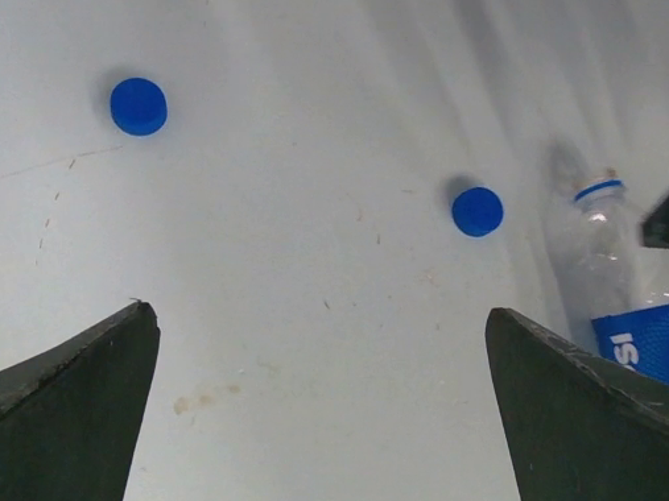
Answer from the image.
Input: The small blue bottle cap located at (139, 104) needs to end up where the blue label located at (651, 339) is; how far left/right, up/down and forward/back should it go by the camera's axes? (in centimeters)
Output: right by 28.5, down by 13.0, forward by 0.6
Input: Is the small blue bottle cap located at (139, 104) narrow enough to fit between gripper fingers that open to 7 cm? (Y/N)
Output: Y
